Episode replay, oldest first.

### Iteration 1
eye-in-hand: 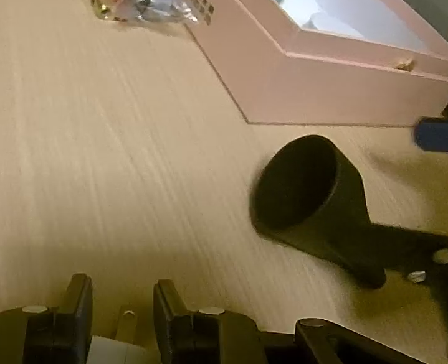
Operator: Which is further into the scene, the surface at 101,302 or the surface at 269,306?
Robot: the surface at 269,306

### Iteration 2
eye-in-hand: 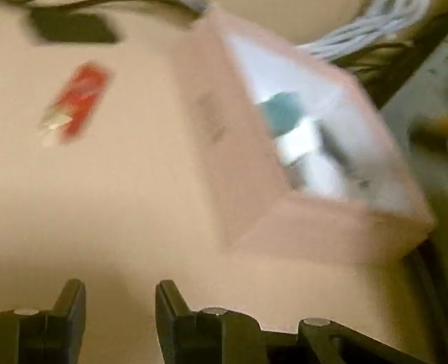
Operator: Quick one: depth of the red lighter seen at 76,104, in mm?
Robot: approximately 298 mm
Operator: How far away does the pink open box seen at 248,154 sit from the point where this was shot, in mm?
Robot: approximately 304 mm
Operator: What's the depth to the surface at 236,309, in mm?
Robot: approximately 269 mm

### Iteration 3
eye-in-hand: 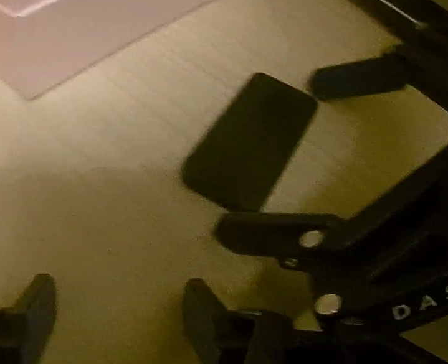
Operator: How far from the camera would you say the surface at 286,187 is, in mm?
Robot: approximately 203 mm
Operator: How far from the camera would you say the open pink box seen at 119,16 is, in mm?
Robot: approximately 220 mm
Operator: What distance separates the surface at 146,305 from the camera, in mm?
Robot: approximately 159 mm
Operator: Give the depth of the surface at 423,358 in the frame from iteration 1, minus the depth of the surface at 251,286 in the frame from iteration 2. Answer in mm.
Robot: -80 mm
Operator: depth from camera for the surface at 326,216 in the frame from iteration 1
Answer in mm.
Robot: approximately 186 mm
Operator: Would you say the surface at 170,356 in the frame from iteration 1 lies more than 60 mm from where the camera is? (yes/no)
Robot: yes
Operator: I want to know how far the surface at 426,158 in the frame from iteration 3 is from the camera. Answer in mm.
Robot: approximately 233 mm
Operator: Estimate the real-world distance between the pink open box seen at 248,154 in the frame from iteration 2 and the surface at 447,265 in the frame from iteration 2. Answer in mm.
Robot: approximately 245 mm
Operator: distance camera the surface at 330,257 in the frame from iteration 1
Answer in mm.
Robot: approximately 212 mm
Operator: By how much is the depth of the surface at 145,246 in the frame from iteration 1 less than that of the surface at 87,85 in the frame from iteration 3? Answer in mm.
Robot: 30 mm
